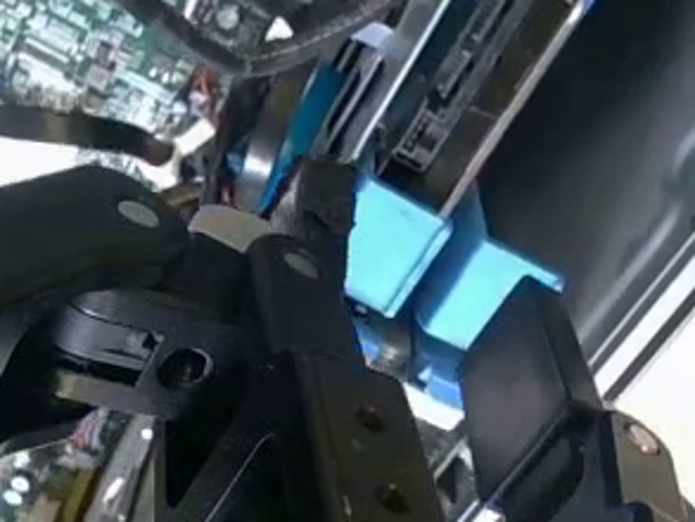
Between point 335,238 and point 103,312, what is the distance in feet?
0.13

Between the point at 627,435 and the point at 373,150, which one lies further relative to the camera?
the point at 373,150

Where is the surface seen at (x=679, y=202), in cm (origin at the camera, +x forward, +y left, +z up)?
(21.1, -7.6, 1.3)

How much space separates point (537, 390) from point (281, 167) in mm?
114

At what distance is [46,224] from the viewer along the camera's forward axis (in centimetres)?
9.7

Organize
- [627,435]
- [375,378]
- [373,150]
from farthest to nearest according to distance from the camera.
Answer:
[373,150], [627,435], [375,378]

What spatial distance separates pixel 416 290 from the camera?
221 mm

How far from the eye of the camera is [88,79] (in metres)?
0.33

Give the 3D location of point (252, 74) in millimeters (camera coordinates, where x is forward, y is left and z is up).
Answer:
(189, 19, 37)

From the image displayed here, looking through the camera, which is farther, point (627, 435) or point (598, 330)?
point (598, 330)

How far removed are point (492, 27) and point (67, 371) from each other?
0.12m

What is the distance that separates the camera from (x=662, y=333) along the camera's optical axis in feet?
0.65

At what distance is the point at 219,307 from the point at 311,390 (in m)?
0.02

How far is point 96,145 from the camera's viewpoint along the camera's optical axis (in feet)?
0.68

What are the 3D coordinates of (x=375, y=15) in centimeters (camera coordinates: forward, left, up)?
(19.7, -0.6, 5.1)

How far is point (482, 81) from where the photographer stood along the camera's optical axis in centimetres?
19.0

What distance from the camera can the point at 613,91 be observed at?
0.876ft

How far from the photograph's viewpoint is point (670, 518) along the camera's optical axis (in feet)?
0.32

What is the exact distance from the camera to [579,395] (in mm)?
126

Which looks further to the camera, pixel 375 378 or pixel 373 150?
pixel 373 150

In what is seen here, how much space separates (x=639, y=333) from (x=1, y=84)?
0.23 meters

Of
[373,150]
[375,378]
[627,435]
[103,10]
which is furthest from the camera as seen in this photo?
[103,10]

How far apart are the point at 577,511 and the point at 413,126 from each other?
0.10 metres
